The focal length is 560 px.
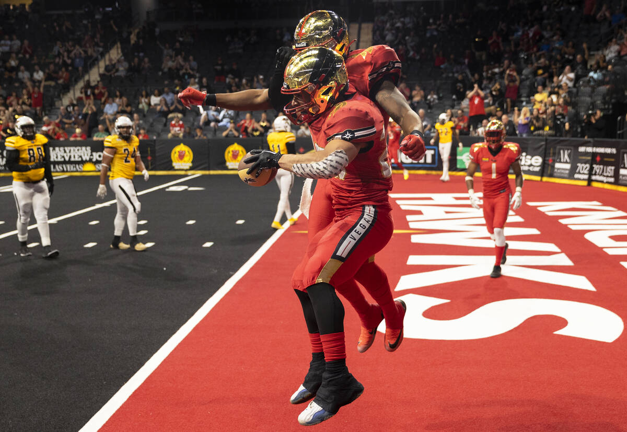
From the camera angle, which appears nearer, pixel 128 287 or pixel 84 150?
pixel 128 287

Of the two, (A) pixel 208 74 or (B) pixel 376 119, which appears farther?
(A) pixel 208 74

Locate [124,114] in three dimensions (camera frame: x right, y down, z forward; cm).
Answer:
(-878, -472, 2578)

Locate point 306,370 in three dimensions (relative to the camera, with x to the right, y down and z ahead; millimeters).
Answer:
(-61, 1342, 4824)

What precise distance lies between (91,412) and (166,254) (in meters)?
5.36

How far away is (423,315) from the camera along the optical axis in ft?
20.4

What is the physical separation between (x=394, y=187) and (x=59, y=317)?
12.4 m

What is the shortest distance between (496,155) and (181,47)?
88.2ft

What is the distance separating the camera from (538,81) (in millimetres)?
21750

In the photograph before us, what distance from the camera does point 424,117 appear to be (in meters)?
22.0

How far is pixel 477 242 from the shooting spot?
9.86m

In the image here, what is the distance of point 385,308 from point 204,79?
2449cm

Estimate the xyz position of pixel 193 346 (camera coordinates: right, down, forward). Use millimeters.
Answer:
(-1163, 1262, 5391)

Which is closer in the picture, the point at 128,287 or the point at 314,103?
the point at 314,103

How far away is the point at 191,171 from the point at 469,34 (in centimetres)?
1525

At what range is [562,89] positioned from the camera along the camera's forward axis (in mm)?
19141

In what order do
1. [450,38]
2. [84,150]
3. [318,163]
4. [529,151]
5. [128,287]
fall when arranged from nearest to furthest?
1. [318,163]
2. [128,287]
3. [529,151]
4. [84,150]
5. [450,38]

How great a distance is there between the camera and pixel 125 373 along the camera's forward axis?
4793mm

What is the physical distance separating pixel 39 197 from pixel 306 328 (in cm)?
604

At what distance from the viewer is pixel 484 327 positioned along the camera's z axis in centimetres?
583

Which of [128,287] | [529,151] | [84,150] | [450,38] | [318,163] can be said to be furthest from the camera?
[450,38]

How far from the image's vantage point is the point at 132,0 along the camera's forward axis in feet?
112

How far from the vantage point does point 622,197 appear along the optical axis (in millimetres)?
14695
